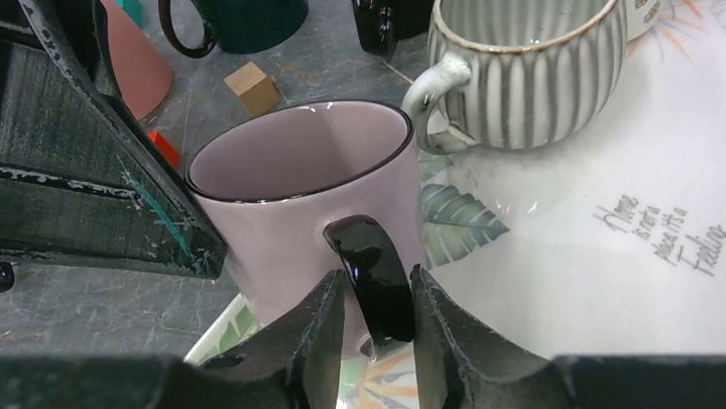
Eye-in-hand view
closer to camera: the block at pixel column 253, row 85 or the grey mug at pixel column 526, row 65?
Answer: The grey mug is nearer.
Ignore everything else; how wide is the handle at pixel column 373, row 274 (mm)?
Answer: Something like 16 mm.
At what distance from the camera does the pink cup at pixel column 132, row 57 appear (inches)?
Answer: Approximately 12.9 in.
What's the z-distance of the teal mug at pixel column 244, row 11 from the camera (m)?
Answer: About 0.331 m.
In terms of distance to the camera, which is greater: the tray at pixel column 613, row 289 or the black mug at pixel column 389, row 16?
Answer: The black mug is the more distant one.
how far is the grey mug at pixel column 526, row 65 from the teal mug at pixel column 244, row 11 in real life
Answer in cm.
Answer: Roughly 23.9 cm in a straight line.
